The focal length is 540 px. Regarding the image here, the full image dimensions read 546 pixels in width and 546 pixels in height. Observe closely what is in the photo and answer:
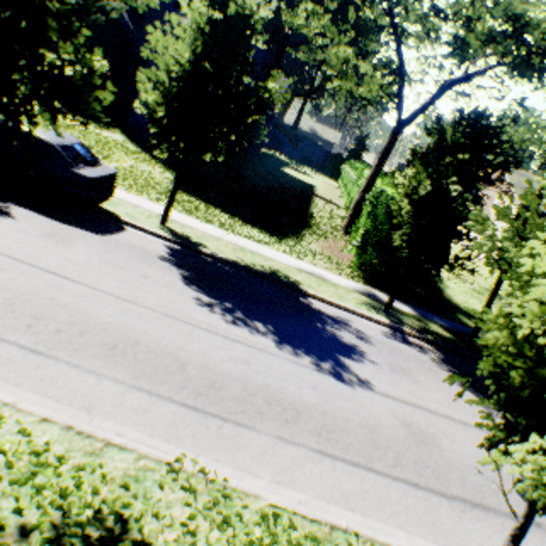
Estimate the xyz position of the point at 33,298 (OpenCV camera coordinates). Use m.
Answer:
(-3.80, 0.38, 9.11)

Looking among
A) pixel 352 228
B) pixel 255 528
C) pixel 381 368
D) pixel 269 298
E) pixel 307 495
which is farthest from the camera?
pixel 352 228

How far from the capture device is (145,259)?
1290 centimetres

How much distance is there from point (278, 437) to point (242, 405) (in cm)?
78

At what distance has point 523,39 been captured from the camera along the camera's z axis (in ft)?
56.8

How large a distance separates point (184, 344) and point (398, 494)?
13.7 ft

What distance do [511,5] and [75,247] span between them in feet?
47.9

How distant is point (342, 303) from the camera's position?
1514 centimetres

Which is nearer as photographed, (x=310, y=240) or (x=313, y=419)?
(x=313, y=419)

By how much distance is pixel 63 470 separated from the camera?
5.72 metres

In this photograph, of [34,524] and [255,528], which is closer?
[34,524]

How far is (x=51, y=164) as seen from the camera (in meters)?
13.7

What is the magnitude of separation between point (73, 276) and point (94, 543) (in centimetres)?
635

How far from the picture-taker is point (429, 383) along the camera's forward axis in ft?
39.4

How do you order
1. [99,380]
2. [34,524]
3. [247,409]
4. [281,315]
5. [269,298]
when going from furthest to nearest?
[269,298] → [281,315] → [247,409] → [99,380] → [34,524]

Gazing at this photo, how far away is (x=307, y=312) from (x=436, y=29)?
14128 millimetres

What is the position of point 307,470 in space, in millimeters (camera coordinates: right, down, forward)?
(481, 2585, 7359)

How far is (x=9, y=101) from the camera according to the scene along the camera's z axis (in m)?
5.37

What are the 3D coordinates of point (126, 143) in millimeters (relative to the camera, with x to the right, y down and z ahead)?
(-6547, -5931, 24984)

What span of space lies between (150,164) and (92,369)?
16358mm

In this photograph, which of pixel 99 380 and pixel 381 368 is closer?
pixel 99 380

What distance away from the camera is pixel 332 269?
18983mm

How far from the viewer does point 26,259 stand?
10460 millimetres
